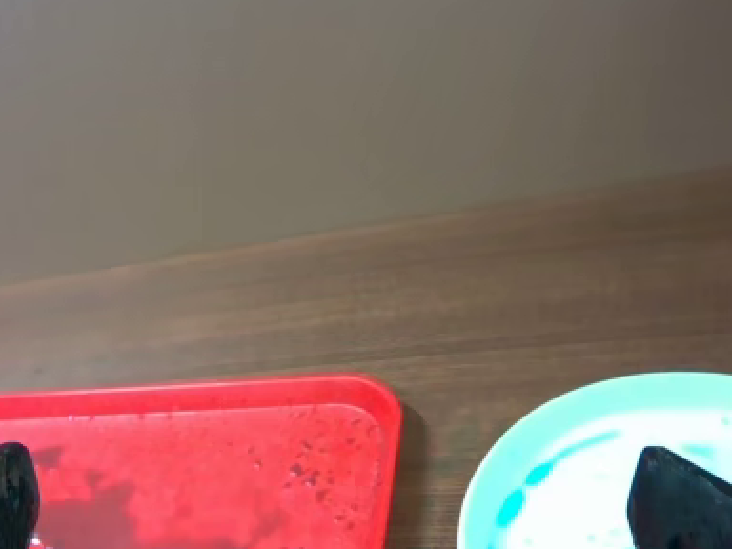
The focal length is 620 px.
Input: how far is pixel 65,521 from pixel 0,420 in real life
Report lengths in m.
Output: 0.151 metres.
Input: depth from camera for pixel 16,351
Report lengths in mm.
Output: 555 millimetres.
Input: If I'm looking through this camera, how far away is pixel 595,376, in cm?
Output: 37.1 centimetres.
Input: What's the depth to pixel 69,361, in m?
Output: 0.519 metres.
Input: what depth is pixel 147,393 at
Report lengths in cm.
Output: 42.9 centimetres.
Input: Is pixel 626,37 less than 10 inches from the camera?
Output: No.
